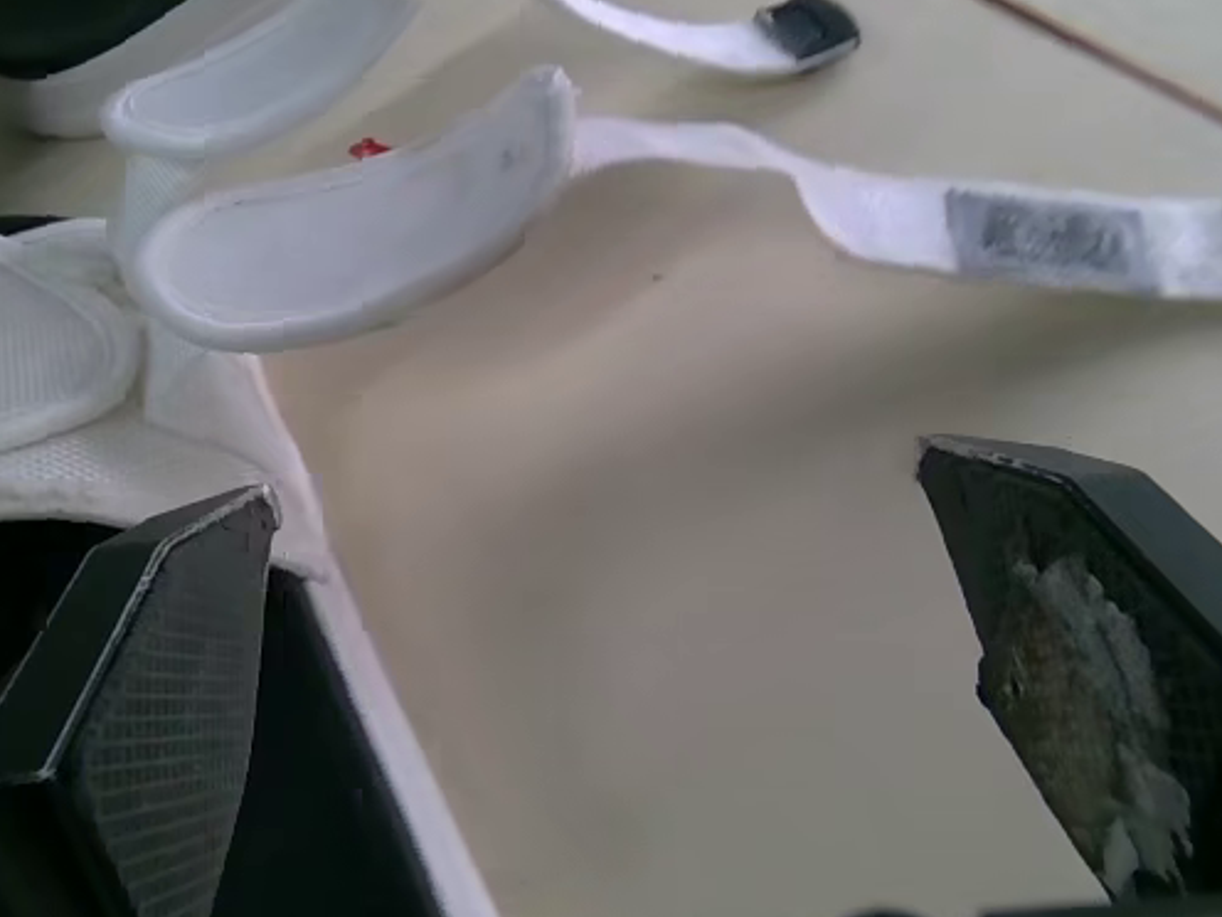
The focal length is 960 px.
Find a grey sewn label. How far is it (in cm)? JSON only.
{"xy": [1016, 237], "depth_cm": 15.9}
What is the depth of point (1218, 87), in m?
0.18
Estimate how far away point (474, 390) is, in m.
0.18
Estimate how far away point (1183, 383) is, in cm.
14.9
